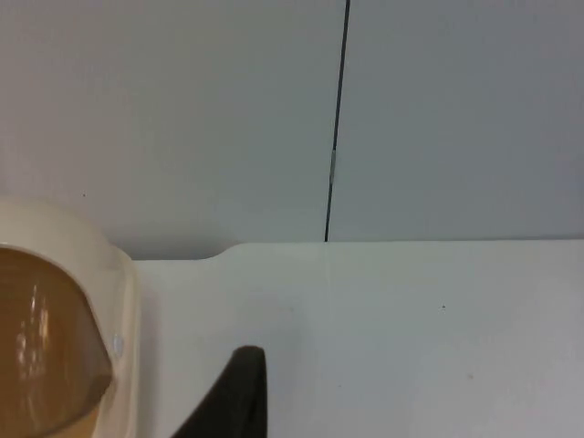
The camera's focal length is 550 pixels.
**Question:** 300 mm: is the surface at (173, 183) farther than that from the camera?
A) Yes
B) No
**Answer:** A)

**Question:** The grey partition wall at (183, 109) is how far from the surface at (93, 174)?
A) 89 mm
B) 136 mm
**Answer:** B)

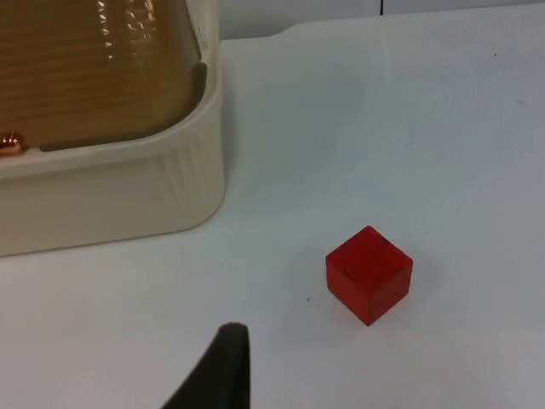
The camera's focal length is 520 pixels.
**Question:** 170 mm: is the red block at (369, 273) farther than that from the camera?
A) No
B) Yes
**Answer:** B)

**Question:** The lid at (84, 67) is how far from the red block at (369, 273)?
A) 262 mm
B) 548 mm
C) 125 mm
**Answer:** A)

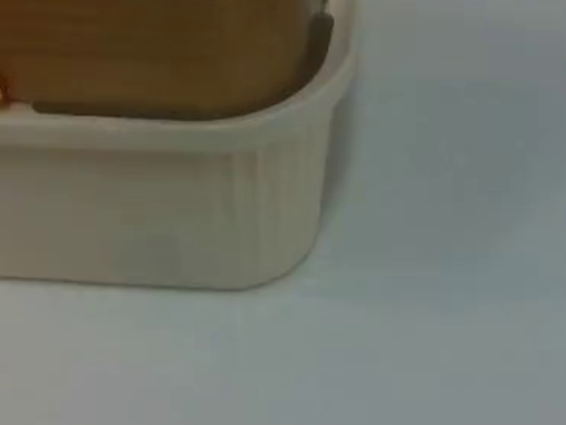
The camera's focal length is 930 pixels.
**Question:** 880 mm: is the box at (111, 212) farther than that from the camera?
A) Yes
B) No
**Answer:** B)

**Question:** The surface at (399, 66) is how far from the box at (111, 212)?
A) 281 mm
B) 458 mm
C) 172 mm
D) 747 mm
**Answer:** A)

